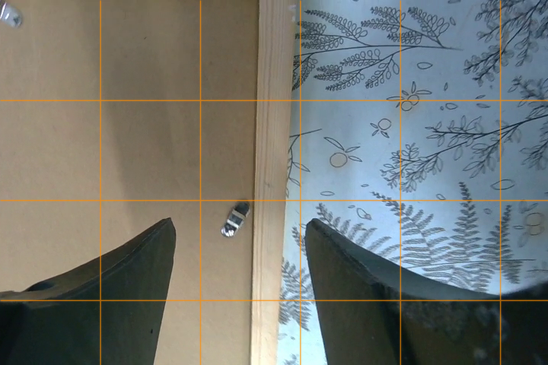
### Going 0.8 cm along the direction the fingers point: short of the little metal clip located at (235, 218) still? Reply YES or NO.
YES

